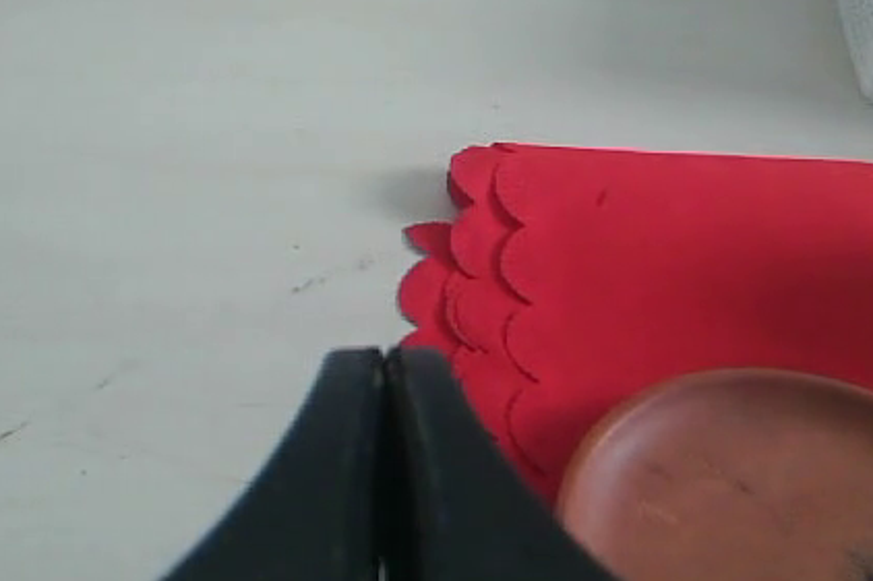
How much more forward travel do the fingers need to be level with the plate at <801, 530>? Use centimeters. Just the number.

12.9

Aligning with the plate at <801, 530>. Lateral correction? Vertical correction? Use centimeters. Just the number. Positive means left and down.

[-11.5, 12.7]

